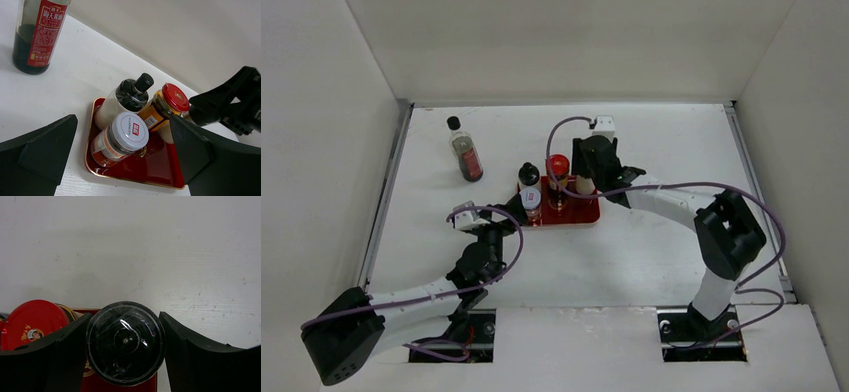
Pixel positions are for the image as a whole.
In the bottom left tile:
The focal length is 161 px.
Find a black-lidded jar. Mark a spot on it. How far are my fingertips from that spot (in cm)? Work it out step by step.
Where the fingertips would meet: at (125, 316), depth: about 14.9 cm
Black-lidded jar: at (125, 355), depth: about 11.7 cm
Forward = object depth - fingertip depth = 11.7 - 14.9 = -3.2 cm
Right of the fingertips: about 0.0 cm
Down from the fingertips: about 2.5 cm
Distance = sqrt(forward^2 + right^2 + down^2) = sqrt((-3.2)^2 + 0.0^2 + 2.5^2) = 4.1 cm
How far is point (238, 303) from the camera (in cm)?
25.9
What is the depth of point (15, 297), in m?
0.31
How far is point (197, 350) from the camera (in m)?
0.07
